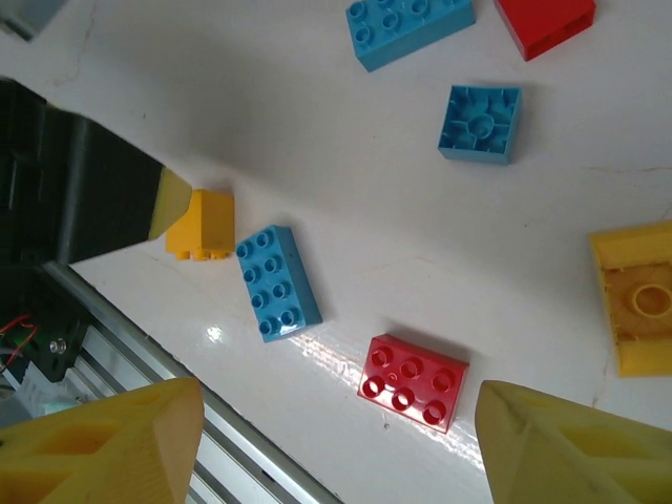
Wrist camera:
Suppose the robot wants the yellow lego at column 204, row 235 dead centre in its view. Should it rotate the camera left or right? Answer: left
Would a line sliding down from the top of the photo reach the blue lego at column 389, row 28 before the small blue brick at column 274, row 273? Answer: yes
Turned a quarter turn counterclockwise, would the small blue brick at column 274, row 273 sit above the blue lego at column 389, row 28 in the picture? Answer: no
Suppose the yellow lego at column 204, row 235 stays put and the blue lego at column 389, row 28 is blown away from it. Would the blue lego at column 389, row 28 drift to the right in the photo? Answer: yes
